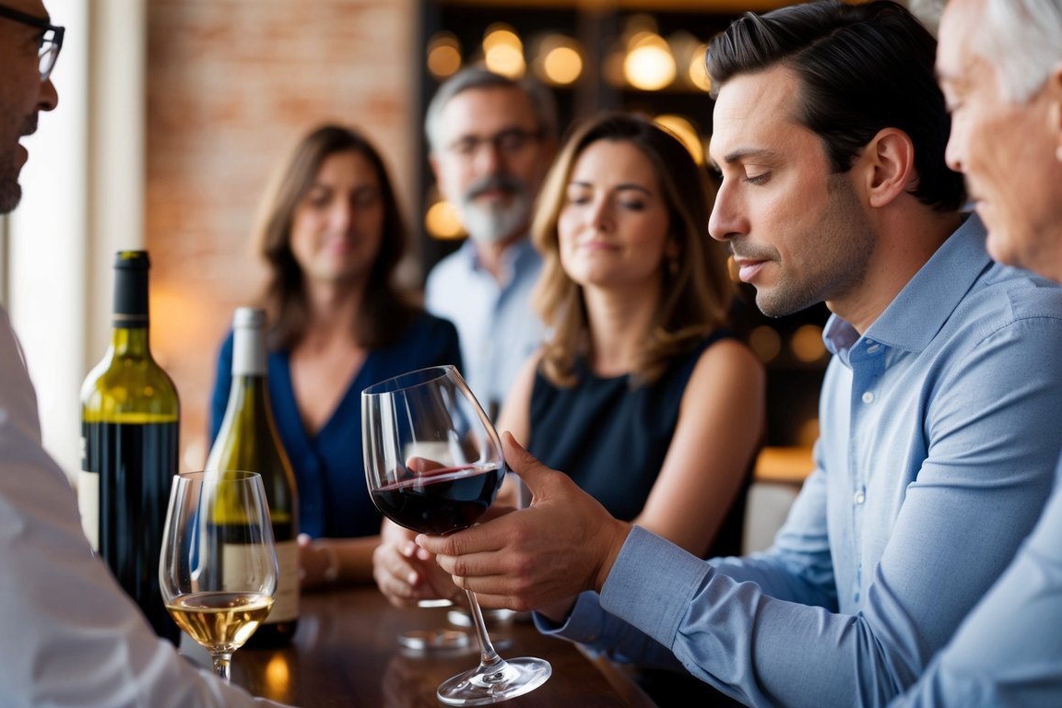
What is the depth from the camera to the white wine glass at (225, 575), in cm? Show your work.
Edges: (226, 472), (226, 680)
Physical size across the line of sight ≈ 20.1 cm
Size in the image = 680 - 472 = 208 px
Focal length ≈ 1110 px
Depth = focal length × physical size / size in the image = 1110 × 20.1 / 208 = 107.3 cm
